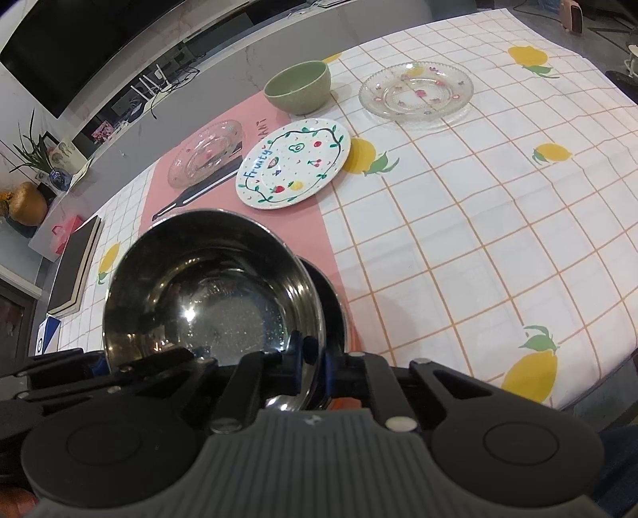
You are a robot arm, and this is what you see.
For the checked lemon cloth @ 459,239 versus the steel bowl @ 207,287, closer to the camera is the steel bowl.
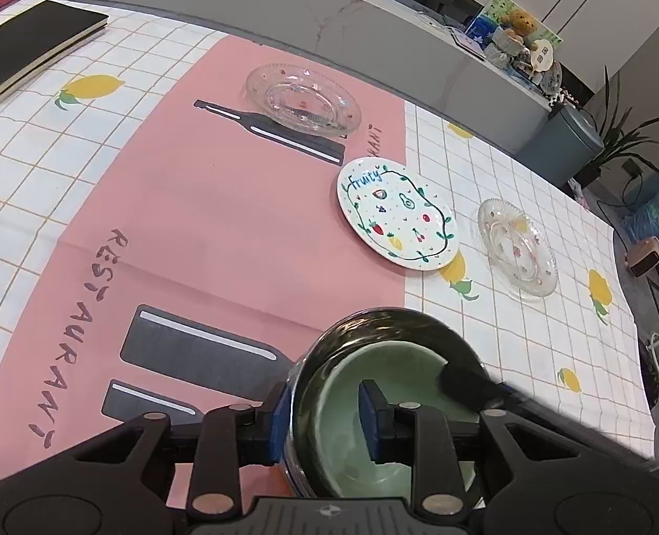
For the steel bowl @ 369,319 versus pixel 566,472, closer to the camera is pixel 566,472.
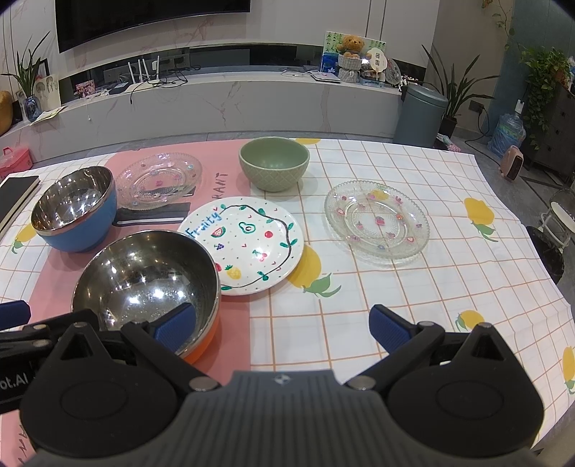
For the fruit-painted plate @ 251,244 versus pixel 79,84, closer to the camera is the fruit-painted plate @ 251,244.
